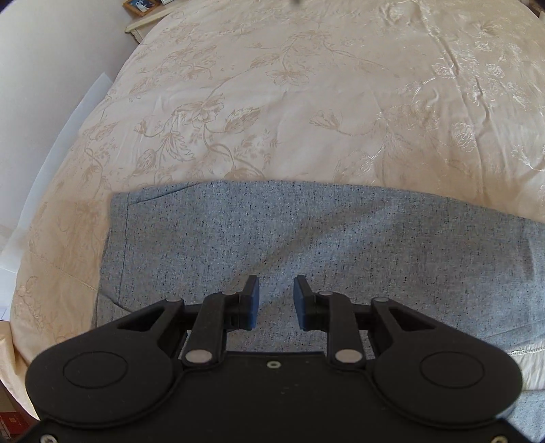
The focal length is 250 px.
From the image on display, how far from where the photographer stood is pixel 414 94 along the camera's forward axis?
333 mm

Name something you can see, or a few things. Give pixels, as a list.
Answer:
- white wall (41, 85)

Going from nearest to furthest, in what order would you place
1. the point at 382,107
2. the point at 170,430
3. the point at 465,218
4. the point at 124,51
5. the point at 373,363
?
the point at 170,430, the point at 373,363, the point at 465,218, the point at 382,107, the point at 124,51

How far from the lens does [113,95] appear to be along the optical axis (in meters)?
0.531

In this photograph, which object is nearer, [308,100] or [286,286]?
[286,286]

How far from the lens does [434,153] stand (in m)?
0.291

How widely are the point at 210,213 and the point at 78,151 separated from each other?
0.468 meters

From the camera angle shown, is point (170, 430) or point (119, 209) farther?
point (119, 209)

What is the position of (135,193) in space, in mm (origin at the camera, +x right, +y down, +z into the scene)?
(-214, -46, 345)

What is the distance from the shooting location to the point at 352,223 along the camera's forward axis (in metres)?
0.254

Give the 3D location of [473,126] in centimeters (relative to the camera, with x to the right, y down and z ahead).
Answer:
(31.8, -15.4, 29.2)

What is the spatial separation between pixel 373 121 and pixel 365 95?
5.8 centimetres

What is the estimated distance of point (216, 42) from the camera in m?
0.503

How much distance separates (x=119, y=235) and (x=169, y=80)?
36.5 cm

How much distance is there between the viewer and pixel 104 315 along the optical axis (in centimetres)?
27.0

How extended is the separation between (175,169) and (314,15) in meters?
0.530

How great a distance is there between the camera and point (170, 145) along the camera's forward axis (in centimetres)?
38.9

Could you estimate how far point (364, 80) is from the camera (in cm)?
36.0
